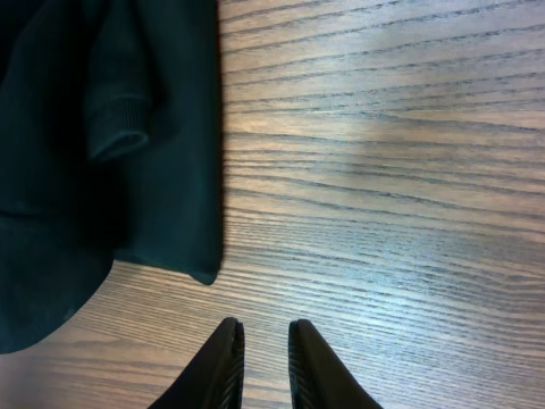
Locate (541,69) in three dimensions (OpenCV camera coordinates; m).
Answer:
(0.100, -0.050, 0.138)

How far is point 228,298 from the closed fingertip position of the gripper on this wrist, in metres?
0.134

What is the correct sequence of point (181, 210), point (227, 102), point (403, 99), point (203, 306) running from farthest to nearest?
point (203, 306) > point (181, 210) > point (227, 102) > point (403, 99)

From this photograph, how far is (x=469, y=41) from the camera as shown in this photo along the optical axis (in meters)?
0.142

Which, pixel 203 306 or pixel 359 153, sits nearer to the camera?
pixel 359 153

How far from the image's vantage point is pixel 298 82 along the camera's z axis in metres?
0.168

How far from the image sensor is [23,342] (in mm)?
192

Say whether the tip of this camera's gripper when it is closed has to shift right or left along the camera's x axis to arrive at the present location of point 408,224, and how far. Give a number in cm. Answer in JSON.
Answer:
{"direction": "right", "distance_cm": 6.6}

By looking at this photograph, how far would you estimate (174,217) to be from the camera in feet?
0.690

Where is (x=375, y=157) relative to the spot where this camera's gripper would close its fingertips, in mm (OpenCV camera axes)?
(49, -56, 74)

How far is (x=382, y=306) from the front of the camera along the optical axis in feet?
0.634

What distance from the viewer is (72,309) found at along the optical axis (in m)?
0.198

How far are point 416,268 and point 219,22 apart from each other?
0.150m

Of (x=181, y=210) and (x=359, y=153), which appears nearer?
(x=359, y=153)

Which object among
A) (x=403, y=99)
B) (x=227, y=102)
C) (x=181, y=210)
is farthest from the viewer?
(x=181, y=210)

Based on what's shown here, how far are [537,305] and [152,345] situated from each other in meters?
0.235

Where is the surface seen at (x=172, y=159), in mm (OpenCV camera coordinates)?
(-55, -24, 199)

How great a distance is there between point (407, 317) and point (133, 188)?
6.57 inches

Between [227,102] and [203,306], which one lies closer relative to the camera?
[227,102]

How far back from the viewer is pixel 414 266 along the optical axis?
0.180 meters

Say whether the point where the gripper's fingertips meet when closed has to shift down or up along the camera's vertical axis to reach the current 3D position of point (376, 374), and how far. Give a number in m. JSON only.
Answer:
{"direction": "down", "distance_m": 0.062}

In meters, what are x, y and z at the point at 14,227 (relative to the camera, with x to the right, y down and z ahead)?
(-0.122, 0.011, 0.169)

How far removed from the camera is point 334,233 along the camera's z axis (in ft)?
0.616

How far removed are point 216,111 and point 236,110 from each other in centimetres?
1.1

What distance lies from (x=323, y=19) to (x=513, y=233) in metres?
0.123

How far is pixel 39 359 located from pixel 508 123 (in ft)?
1.269

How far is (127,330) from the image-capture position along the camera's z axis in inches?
10.48
